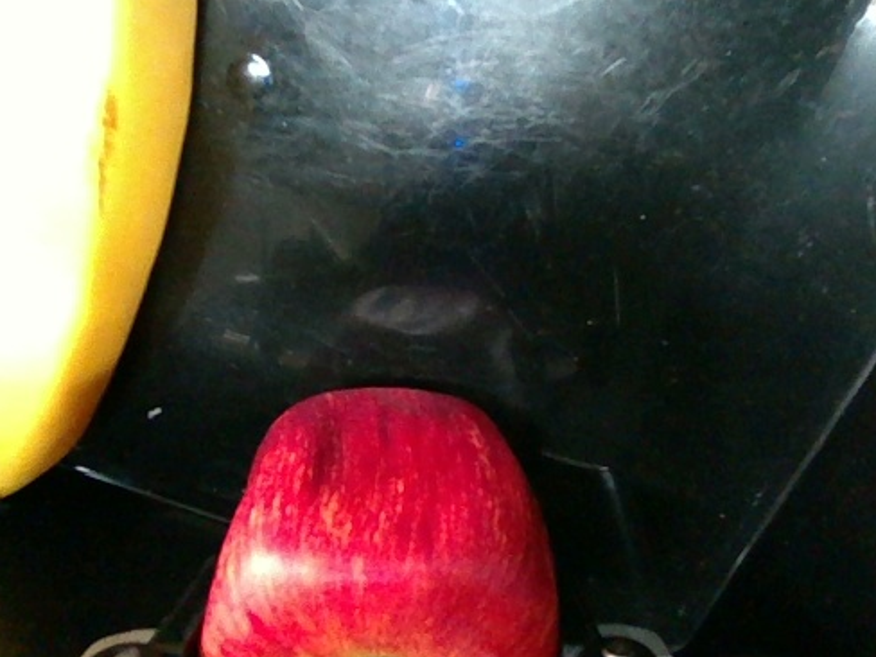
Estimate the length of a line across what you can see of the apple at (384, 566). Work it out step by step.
Real size ~ 5.4 cm
Edge pixels: (216, 566), (553, 566)
Size in the image = 553 - 216 = 337 px
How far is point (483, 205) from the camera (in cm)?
14.1
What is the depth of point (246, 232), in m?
0.146
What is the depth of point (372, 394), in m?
0.134
